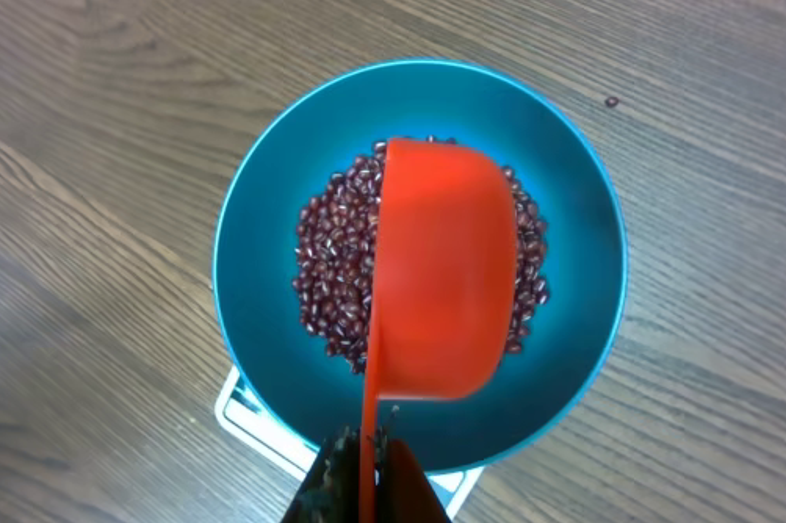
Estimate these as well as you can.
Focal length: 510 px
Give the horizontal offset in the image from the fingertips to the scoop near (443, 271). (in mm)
Right 12mm.
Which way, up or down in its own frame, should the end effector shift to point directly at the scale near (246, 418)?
Down.
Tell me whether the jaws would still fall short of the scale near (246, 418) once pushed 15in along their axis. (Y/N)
N.
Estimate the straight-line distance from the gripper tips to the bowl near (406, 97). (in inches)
About 6.9in.
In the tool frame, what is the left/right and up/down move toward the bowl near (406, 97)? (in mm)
Right 11mm, up 50mm.
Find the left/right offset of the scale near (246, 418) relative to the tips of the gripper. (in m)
Left 0.081m.
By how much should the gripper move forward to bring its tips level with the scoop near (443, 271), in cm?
About 1.7cm.
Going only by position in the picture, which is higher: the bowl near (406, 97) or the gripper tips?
The bowl near (406, 97).
